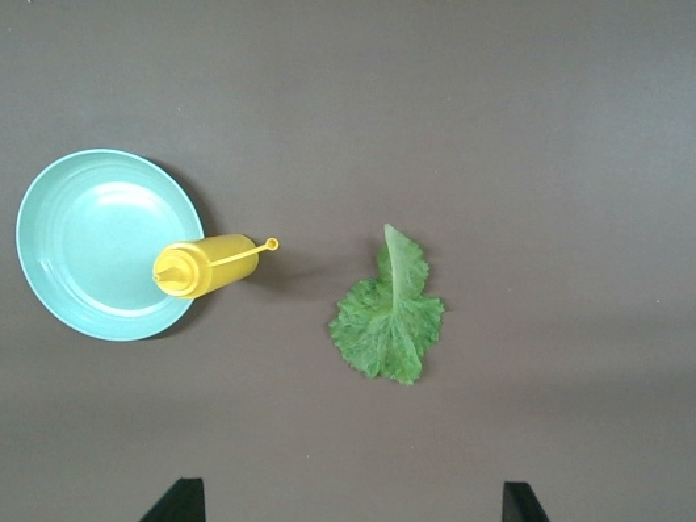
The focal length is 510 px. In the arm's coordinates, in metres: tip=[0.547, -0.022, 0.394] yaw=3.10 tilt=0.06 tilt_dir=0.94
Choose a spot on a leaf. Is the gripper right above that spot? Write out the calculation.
Leaf: pixel (384, 329)
Spot straight below the gripper: (389, 306)
Error right in the picture ≈ -0.007 m
Error up in the picture ≈ -0.025 m
Picture right, in the arm's axes = (cos(yaw), sin(yaw)) = (cos(3.10), sin(3.10)) = (-0.999, 0.042)
Picture up, in the arm's axes = (-sin(yaw), cos(yaw)) = (-0.042, -0.999)
Move = error right × picture right + error up × picture up = -0.007 × (-0.999, 0.042) + (-0.025) × (-0.042, -0.999) = (0.008, 0.025) m
Target = tip + move = (0.547, -0.022) + (0.008, 0.025) = (0.555, 0.003) m
Length of the move = √(0.008² + 0.025²) = 0.026 m
Lined up (within 0.02 m)? 0.026 ≥ 0.02, so no
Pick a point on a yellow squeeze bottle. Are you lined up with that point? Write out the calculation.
Yellow squeeze bottle: pixel (192, 267)
Spot straight below the gripper: (389, 306)
Error right in the picture ≈ -0.151 m
Error up in the picture ≈ 0.055 m
Picture right, in the arm's axes = (cos(yaw), sin(yaw)) = (cos(3.10), sin(3.10)) = (-0.999, 0.042)
Picture up, in the arm's axes = (-sin(yaw), cos(yaw)) = (-0.042, -0.999)
Move = error right × picture right + error up × picture up = -0.151 × (-0.999, 0.042) + 0.055 × (-0.042, -0.999) = (0.149, -0.061) m
Target = tip + move = (0.547, -0.022) + (0.149, -0.061) = (0.696, -0.083) m
Length of the move = √(0.149² + (-0.061)²) = 0.161 m
Lined up (within 0.02 m)? 0.161 ≥ 0.02, so no
